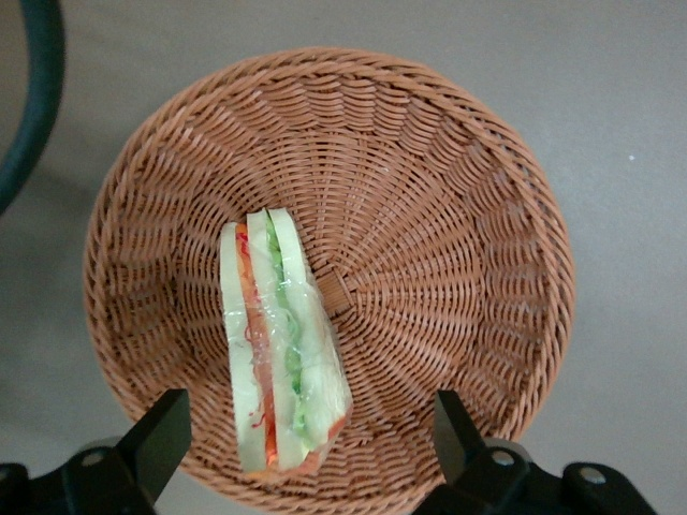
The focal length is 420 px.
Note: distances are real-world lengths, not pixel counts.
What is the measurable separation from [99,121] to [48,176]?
0.06m

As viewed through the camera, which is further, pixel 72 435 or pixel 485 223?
pixel 72 435

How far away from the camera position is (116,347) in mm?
264

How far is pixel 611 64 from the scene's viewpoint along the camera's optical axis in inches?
10.53

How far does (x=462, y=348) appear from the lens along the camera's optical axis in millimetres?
290

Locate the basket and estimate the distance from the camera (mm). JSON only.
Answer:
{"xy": [451, 215], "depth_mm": 273}

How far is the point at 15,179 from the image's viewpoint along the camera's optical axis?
0.969 ft

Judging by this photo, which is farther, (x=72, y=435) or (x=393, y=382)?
(x=72, y=435)

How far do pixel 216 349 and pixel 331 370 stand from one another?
0.386 ft

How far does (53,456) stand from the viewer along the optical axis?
1.108 feet

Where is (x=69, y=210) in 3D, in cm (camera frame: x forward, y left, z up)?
(29.9, 20.0, 3.8)

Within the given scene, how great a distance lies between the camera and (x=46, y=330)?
317 millimetres

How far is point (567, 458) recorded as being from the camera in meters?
0.32

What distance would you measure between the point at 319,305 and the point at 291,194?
3.11 inches

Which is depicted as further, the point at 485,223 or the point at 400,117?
the point at 485,223

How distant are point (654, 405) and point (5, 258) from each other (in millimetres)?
495

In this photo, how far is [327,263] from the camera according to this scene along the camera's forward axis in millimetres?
284

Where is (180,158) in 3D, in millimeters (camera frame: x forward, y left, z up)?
(253, 101, 64)
